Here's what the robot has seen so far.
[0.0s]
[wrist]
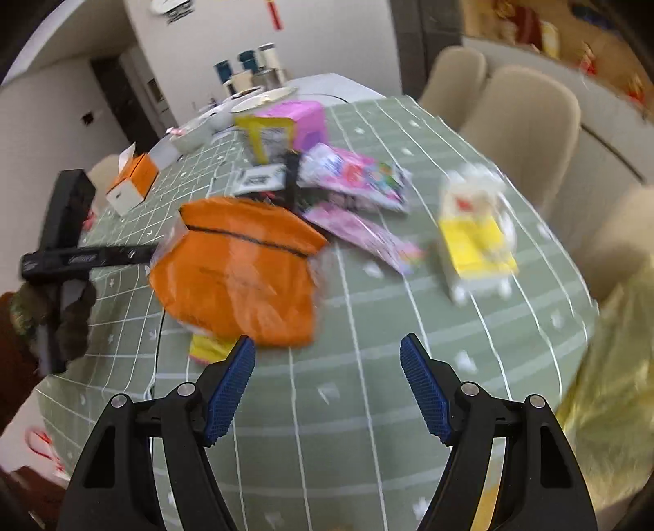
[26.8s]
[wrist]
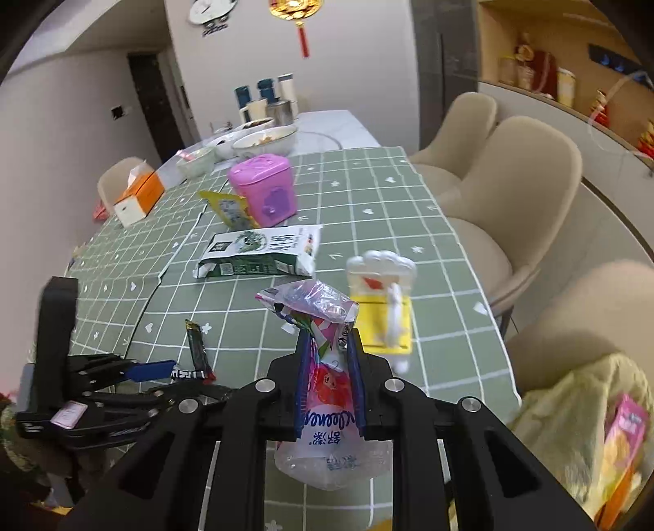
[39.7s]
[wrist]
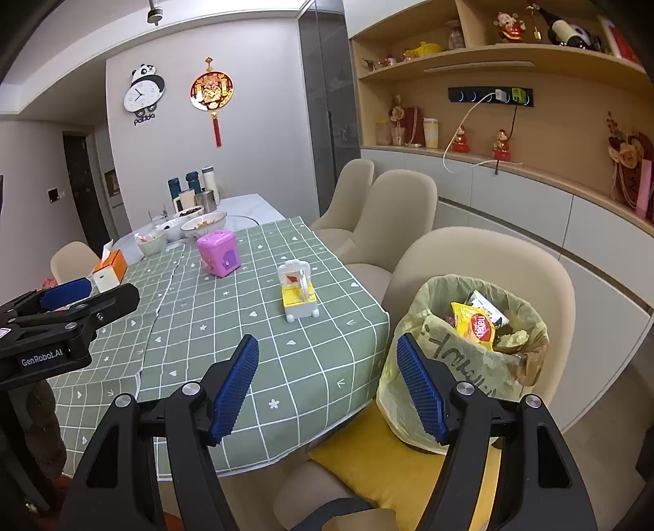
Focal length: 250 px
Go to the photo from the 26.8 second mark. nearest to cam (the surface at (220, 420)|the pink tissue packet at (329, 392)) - The surface at (220, 420).
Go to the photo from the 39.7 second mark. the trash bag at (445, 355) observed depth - 9.9 inches.
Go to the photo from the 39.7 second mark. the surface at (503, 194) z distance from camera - 27.1 inches.
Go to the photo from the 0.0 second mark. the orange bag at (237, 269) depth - 7.4 inches.
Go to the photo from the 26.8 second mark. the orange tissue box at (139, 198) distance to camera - 18.8 inches.
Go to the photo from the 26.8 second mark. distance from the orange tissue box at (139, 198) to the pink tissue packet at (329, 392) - 25.4 inches.
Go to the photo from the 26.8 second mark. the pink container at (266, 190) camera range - 12.5 inches.
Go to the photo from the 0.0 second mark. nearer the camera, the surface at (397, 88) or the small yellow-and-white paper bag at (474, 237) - The small yellow-and-white paper bag at (474, 237).
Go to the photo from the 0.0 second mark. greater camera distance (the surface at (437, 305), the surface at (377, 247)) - The surface at (377, 247).
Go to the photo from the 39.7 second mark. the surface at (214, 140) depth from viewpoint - 69.1 inches.
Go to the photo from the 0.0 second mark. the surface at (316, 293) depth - 8.3 inches.
